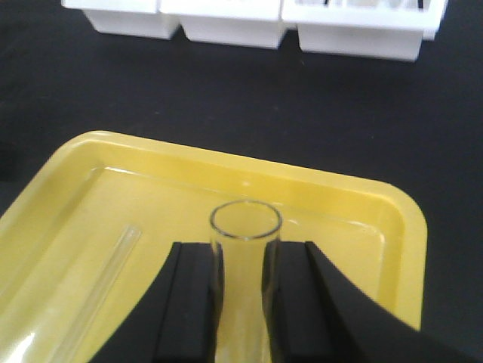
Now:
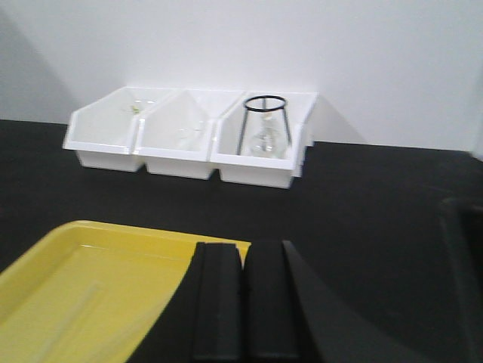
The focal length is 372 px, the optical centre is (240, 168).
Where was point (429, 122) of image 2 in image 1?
out of view
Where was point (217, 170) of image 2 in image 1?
[295, 33]
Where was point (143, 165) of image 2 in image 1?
[180, 28]
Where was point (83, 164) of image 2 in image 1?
[97, 29]
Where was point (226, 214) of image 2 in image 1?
[314, 111]
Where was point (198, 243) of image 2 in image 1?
on the gripper
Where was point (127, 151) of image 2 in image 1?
[154, 7]
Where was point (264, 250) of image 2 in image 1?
on the gripper
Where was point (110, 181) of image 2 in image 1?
[137, 55]
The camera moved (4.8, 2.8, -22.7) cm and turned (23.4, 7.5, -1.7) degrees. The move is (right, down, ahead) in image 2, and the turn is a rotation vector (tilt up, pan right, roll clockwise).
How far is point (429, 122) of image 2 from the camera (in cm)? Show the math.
In image 1: out of view, so can't triangulate
Depth ≈ 74.7 cm
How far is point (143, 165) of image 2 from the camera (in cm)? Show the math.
In image 1: (180, 28)
Lens distortion: small
With the camera's turn undone = (180, 28) rotated by (-23.4, -7.5, 1.7) degrees = (136, 182)
Disparity in y = 182 − 165 = 17 px
Pixels from centre = 182 − 168 = 14 px
Depth = (focal length × move down − pixels from centre × move ahead) / disparity = (372 × 2.8 − 14 × (-22.7)) / 17 = (1041.6 − (-317.8)) / 17 = 1359.4 / 17 = 80.0 cm
